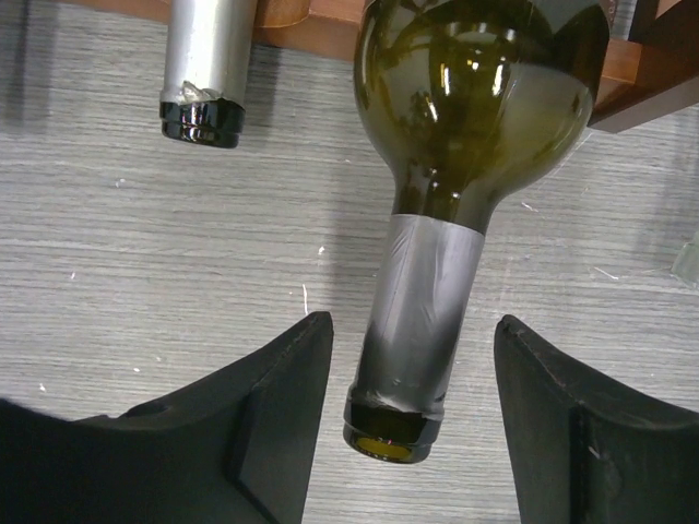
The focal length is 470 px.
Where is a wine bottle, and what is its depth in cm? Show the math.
Location: (211, 26)
Edge pixels: (165, 66), (246, 75)
Size in the image = sqrt((246 - 165)^2 + (75 - 66)^2) = 81 px
Actual size ≈ 2.7 cm
Depth = focal length * actual size / size in the image = 470 * 2.7 / 81 = 15.7 cm
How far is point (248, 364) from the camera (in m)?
0.10
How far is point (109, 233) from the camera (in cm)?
21.0
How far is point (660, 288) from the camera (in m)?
0.22
